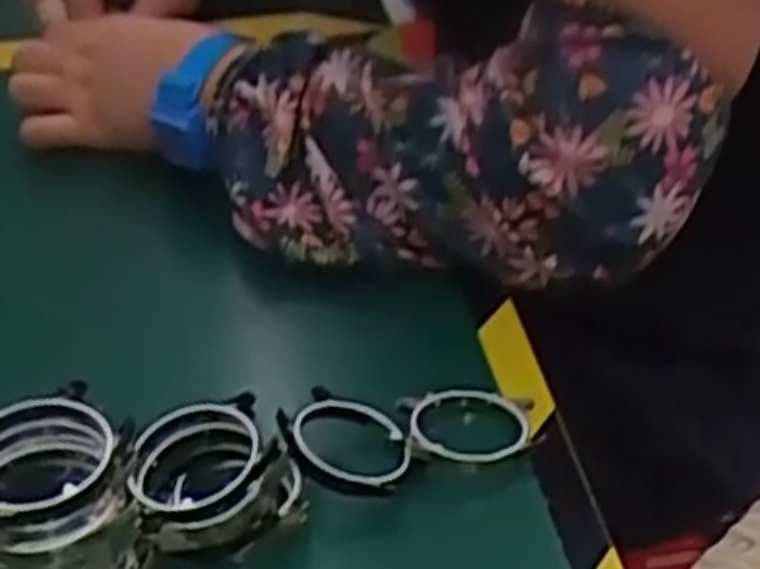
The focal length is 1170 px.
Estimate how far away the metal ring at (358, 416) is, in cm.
43.3
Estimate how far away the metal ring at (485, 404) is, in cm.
45.2
